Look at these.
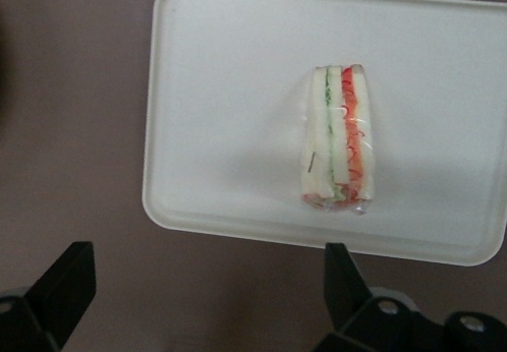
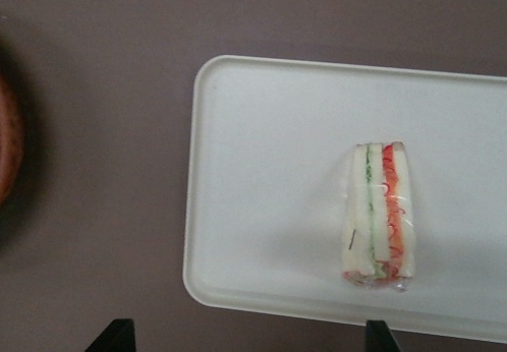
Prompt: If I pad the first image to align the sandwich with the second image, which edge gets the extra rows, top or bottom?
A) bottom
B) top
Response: B

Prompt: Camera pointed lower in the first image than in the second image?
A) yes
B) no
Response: A

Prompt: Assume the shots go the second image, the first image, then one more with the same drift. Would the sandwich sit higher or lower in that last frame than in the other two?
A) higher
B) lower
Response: A

